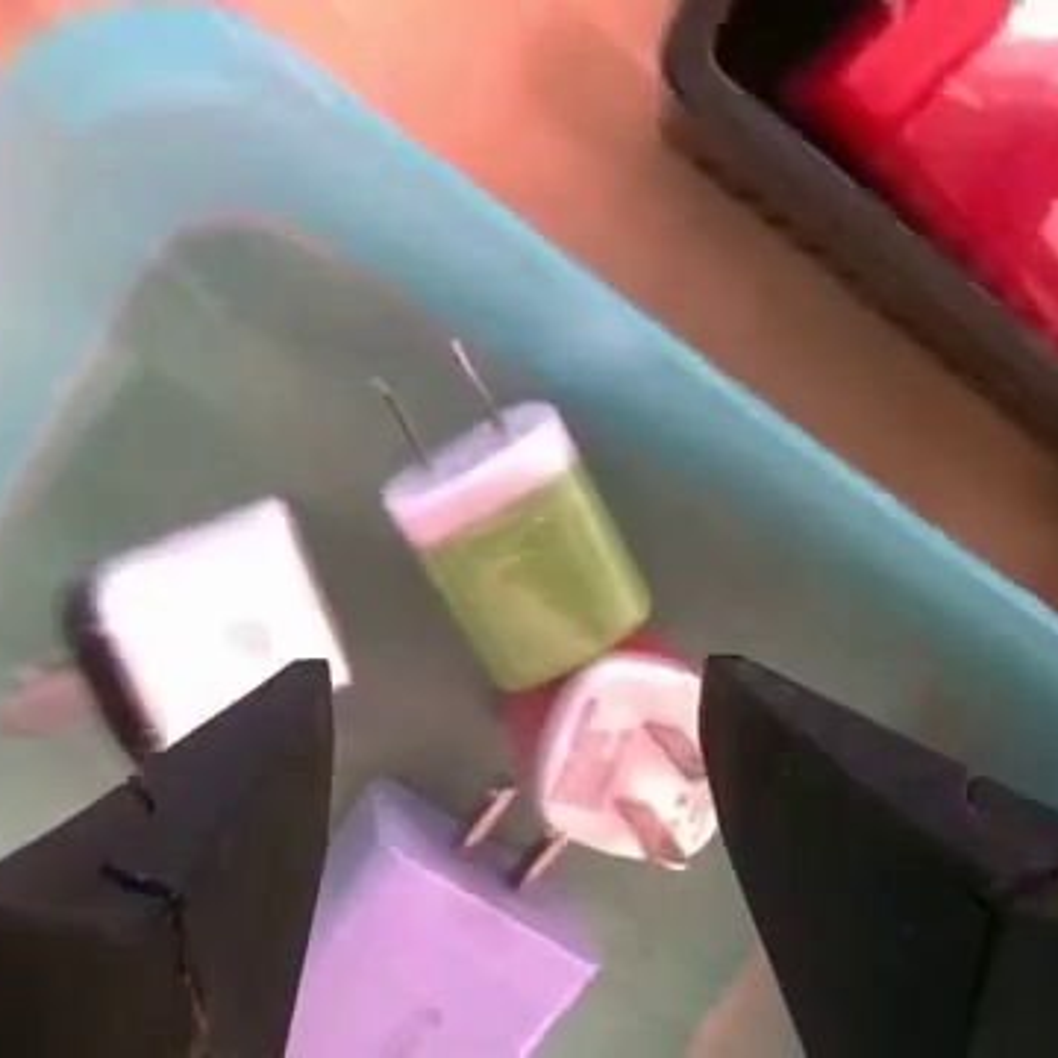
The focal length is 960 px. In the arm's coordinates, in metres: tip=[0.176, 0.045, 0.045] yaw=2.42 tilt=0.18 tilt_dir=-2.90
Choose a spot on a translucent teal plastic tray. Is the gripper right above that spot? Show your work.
Translucent teal plastic tray: pixel (201, 254)
Going straight down, the gripper lands at: (494, 604)
Error right in the image: about -0.044 m
Error up in the image: about 0.052 m
Image right, in the arm's axes = (cos(yaw), sin(yaw)) = (cos(2.42), sin(2.42)) = (-0.751, 0.661)
Image up, in the arm's axes = (-sin(yaw), cos(yaw)) = (-0.661, -0.751)
Move = error right * image right + error up * image up = -0.044 * (-0.751, 0.661) + 0.052 * (-0.661, -0.751) = (-0.001, -0.068) m
Goal = tip + move = (0.176, 0.045) + (-0.001, -0.068) = (0.175, -0.023) m
Distance to move = sqrt((-0.001)^2 + (-0.068)^2) = 0.068 m
Lined up (within 0.02 m)? 0.068 >= 0.02, so no
